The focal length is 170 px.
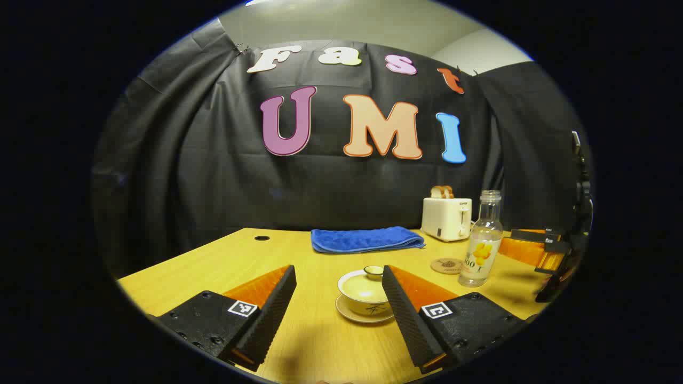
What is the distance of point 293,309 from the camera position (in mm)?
176

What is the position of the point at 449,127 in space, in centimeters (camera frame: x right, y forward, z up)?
(49.5, 60.8, 35.6)

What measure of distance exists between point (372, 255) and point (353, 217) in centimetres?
26.3

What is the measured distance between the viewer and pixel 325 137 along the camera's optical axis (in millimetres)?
608

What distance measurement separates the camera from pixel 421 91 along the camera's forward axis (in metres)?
0.608

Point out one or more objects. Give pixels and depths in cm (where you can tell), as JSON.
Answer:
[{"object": "wooden table", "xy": [299, 341]}, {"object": "bottle", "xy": [482, 242], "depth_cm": 18.2}, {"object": "folded blue towel", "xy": [367, 239], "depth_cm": 47.2}, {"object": "cream teacup", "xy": [365, 296], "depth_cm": 14.7}, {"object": "round brown coaster", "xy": [446, 265], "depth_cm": 28.3}]

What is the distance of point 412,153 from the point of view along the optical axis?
620 millimetres

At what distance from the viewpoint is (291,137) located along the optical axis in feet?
1.956

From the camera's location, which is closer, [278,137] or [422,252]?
[422,252]

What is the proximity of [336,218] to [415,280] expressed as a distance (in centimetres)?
55.2

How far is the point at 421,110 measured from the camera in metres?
0.611

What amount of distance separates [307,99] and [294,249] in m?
0.584

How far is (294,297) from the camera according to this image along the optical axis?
0.686 ft

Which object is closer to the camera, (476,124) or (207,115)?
(207,115)

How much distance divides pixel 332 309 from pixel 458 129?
0.880m

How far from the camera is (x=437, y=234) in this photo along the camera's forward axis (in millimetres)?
492

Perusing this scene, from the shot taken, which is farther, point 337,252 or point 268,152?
point 268,152

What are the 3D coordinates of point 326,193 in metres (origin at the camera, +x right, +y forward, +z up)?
(-0.052, 0.637, 0.010)
